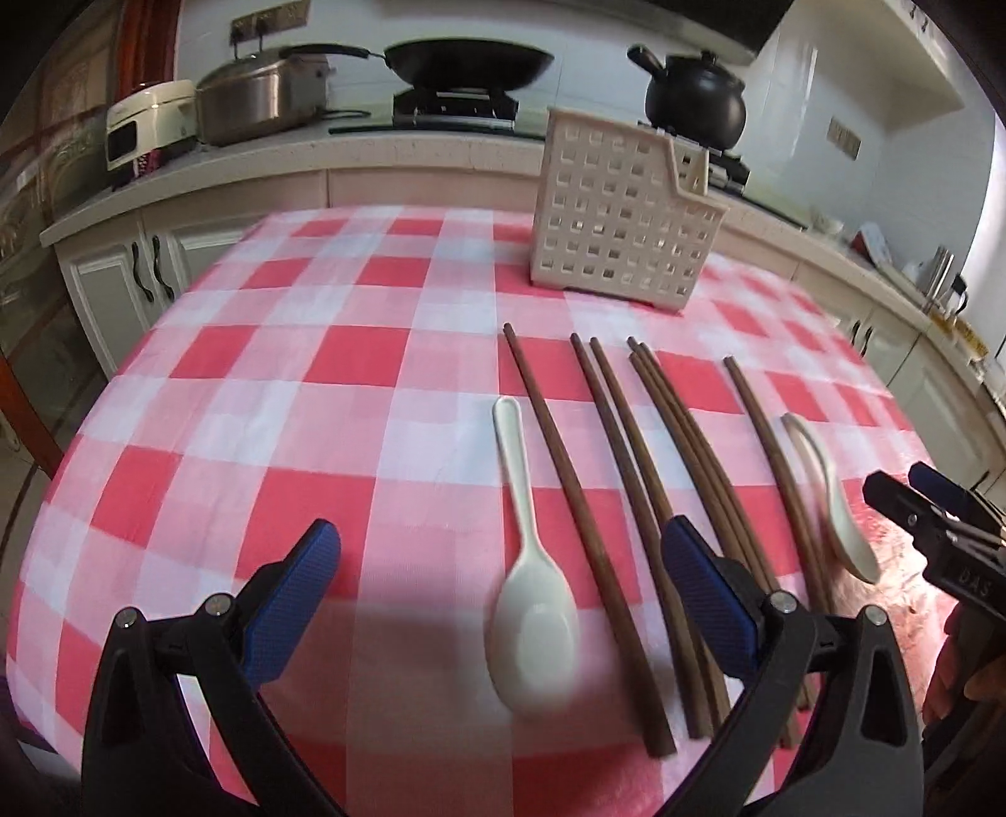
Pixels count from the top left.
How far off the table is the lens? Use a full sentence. The lens's height over the table is 14.5 centimetres.
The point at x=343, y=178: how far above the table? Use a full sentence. Measured up from the table, the point at x=343, y=178 is at 3.8 centimetres.
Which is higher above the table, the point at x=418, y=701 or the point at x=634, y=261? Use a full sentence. The one that's higher is the point at x=634, y=261.
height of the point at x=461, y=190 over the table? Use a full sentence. Measured up from the table, the point at x=461, y=190 is at 2.4 centimetres.
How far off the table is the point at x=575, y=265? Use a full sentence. Relative to the table, the height of the point at x=575, y=265 is 2.6 centimetres.
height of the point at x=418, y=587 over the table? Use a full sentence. Relative to the table, the height of the point at x=418, y=587 is 0.0 centimetres.
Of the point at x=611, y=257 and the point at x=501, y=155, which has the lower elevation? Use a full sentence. Of the point at x=611, y=257 and the point at x=501, y=155, the point at x=611, y=257 is lower.
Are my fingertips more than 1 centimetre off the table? yes
